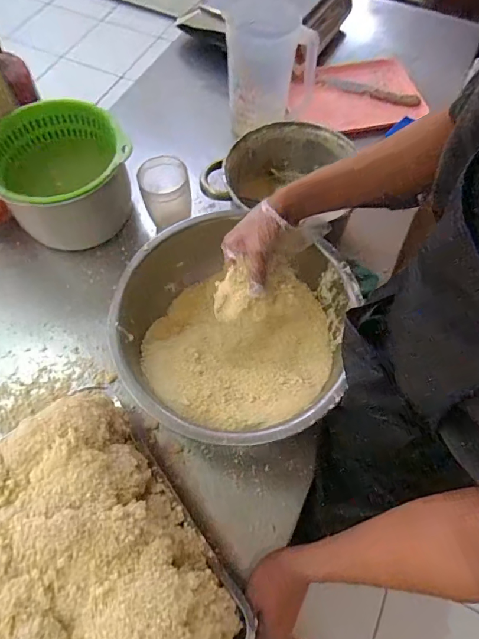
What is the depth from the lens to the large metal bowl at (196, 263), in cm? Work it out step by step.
Edges: (111, 303), (360, 303)
Actual size across the view ≈ 36.7 cm
Apparent size = 360 − 111 = 249 px
Focal length ≈ 410 px
Depth = focal length × actual size / apparent size = 410 × 36.7 / 249 = 60.4 cm
